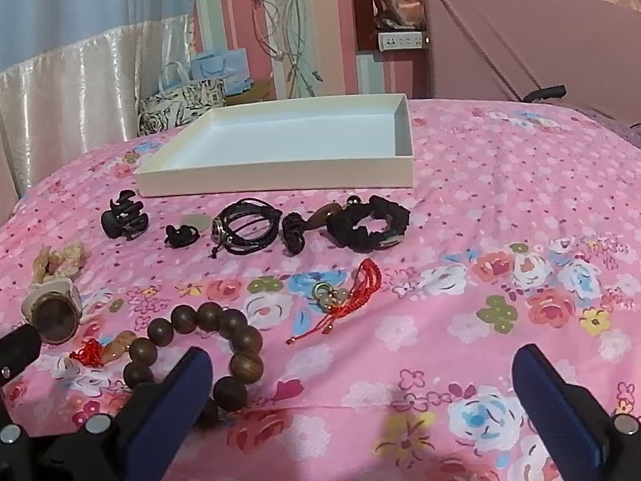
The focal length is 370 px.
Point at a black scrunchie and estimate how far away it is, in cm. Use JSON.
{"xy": [344, 229], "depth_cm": 28.5}
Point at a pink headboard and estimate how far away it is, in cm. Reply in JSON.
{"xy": [502, 39], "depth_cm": 97.1}
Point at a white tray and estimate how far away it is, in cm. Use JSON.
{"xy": [347, 141], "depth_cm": 46.1}
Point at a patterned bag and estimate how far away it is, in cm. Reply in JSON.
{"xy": [176, 106], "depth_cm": 75.7}
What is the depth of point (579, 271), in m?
0.238
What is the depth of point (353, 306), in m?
0.230
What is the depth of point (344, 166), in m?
0.347
